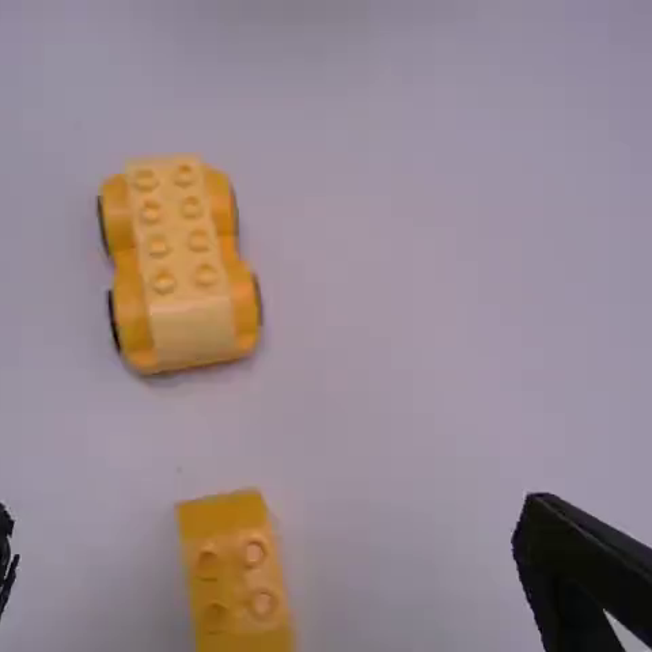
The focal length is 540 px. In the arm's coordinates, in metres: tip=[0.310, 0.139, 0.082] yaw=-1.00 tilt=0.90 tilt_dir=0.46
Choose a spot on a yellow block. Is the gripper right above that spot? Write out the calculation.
Yellow block: at (235, 577)
Where the gripper would land: (229, 554)
Offset right in the picture: about 0.002 m
Offset up in the picture: about -0.007 m
Picture right, in the arm's axes = (cos(yaw), sin(yaw)) = (cos(-1.00), sin(-1.00)) = (0.540, -0.841)
Picture up, in the arm's axes = (-sin(yaw), cos(yaw)) = (0.841, 0.540)
Move = offset right * picture right + offset up * picture up = 0.002 * (0.540, -0.841) + (-0.007) * (0.841, 0.540) = (-0.005, -0.005) m
Goal = tip + move = (0.310, 0.139) + (-0.005, -0.005) = (0.305, 0.134) m
Distance to move = sqrt((-0.005)^2 + (-0.005)^2) = 0.007 m
Lined up (within 0.02 m)? 0.007 < 0.02, so yes
